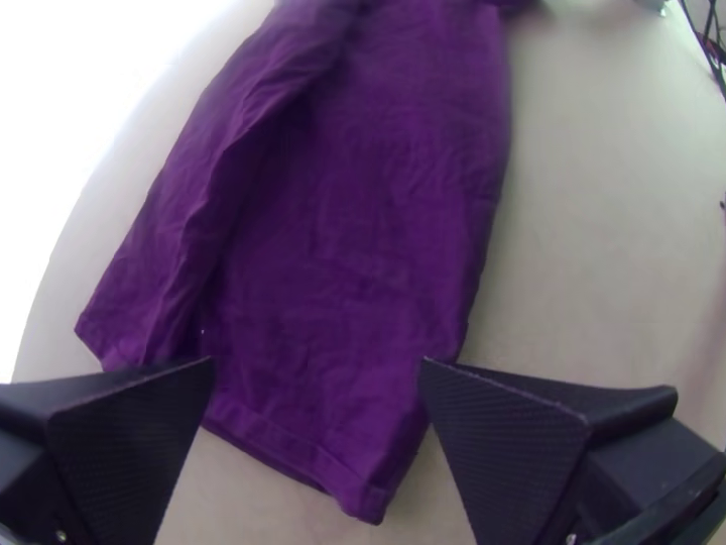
From this vantage point, how far off is pixel [581, 102] in m? -> 0.210
Which is at less depth: pixel [234, 480] or pixel [379, 26]? -> pixel [234, 480]
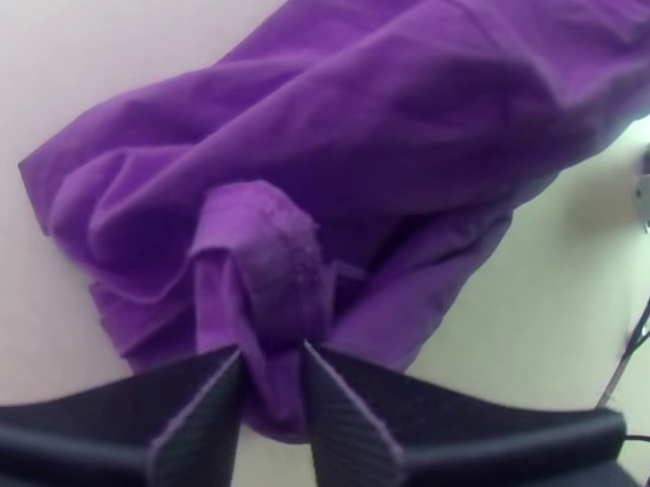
From this vantage point, how far off is pixel [593, 225] in m? -> 0.333
Which is at less depth: pixel [584, 369] or pixel [61, 54]? -> pixel [61, 54]
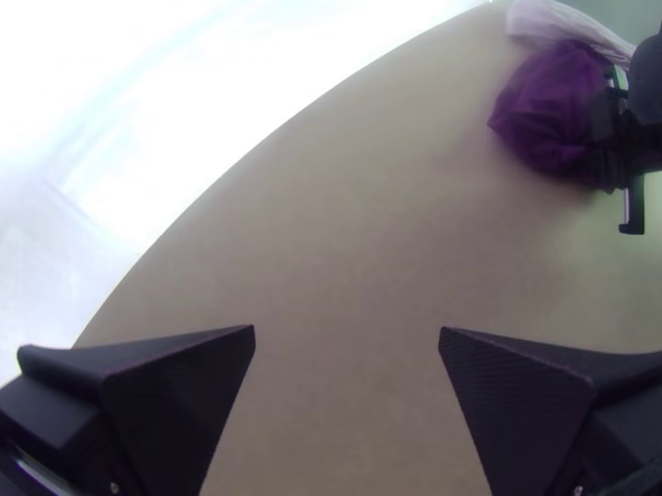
From this vantage point, how far off is pixel [502, 399] in m? -> 0.065
